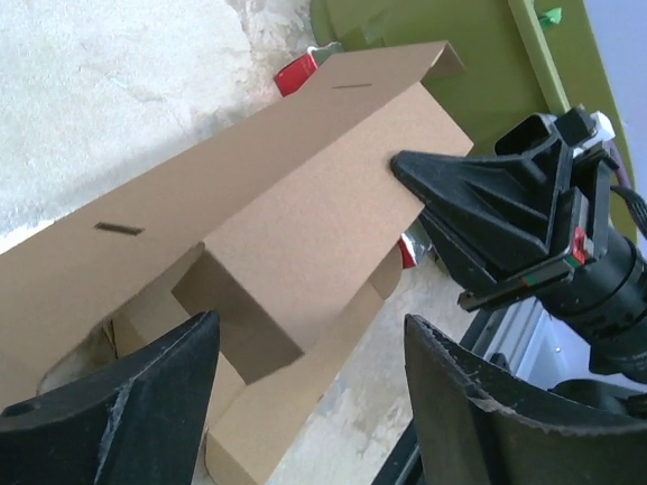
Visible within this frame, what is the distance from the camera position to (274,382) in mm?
284

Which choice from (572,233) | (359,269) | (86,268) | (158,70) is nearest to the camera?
(86,268)

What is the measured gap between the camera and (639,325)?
0.231 meters

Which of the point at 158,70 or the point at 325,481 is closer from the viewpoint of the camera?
the point at 158,70

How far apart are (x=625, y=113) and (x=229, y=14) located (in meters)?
0.472

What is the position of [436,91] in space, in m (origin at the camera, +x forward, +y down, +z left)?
(0.346, -0.120, -0.090)

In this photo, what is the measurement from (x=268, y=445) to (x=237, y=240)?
173 millimetres

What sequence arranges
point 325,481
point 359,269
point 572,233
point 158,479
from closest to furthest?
point 158,479
point 359,269
point 572,233
point 325,481

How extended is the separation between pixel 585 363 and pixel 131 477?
746 millimetres

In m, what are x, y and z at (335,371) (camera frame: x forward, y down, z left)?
(0.320, 0.095, -0.009)

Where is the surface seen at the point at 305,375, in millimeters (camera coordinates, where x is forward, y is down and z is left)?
(301, 92, 12)

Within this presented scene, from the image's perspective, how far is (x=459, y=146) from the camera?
0.248 meters

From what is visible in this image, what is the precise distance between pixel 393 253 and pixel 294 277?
21.9 cm

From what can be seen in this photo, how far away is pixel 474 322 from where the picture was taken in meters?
0.508

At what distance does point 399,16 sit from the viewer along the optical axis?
0.331 metres

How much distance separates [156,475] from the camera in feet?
0.305

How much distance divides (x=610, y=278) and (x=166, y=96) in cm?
27.4

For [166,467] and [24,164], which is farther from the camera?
[24,164]

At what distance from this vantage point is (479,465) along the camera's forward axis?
0.238 feet

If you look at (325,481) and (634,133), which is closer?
(325,481)

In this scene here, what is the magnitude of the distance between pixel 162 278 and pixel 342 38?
0.968 ft

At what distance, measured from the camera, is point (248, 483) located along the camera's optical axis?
255 mm

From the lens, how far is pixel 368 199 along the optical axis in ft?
0.638
